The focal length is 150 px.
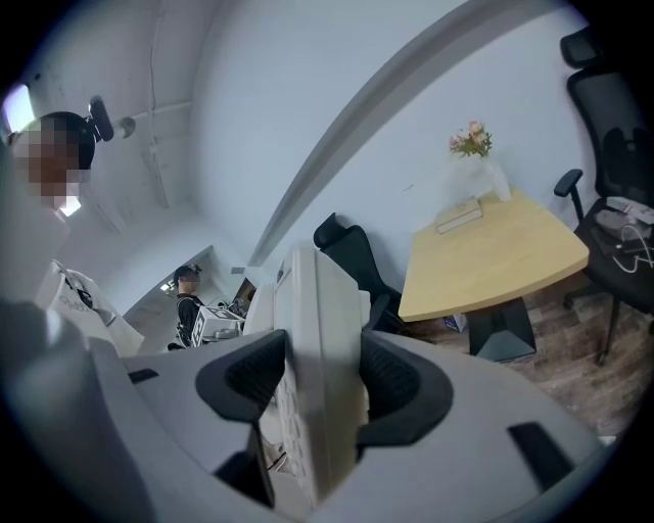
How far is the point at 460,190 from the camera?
2.023 feet

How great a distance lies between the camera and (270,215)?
1.262 metres

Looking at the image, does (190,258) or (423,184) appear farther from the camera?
(190,258)

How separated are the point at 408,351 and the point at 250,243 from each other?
6.424 feet

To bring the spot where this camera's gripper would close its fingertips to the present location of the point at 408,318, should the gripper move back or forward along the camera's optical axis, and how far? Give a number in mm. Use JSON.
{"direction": "forward", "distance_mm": 376}

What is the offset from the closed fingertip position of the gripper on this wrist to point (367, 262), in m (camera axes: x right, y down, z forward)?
(0.273, -0.029, 0.870)

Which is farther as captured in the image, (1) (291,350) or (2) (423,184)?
(2) (423,184)

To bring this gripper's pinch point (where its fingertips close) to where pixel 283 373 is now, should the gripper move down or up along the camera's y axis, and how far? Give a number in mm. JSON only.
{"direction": "down", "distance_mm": 27}

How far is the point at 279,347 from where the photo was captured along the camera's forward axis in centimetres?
8.6

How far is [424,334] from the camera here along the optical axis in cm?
108.0

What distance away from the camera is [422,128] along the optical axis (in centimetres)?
54.7

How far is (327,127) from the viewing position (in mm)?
634

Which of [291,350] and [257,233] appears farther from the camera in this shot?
[257,233]

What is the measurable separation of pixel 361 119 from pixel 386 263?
0.968 m

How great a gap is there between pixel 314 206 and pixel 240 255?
161.4cm

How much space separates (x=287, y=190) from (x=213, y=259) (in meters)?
2.532

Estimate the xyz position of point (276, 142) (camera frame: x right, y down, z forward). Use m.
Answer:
(-0.312, -0.730, 0.815)

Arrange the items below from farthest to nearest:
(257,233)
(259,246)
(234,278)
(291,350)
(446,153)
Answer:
1. (234,278)
2. (259,246)
3. (257,233)
4. (446,153)
5. (291,350)

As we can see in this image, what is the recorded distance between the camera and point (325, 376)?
2.92 inches

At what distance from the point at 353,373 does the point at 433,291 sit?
20.80 inches

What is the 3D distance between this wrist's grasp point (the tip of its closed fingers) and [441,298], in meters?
0.496

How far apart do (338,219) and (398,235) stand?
1.453ft

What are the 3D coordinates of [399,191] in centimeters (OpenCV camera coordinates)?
(42.1, -38.7, 80.6)

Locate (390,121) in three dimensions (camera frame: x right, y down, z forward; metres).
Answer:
(0.330, -0.700, 0.599)

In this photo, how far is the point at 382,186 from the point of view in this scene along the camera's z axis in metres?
0.837

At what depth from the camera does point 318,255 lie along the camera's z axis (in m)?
0.098

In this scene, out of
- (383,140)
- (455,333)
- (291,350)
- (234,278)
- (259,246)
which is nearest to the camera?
(291,350)
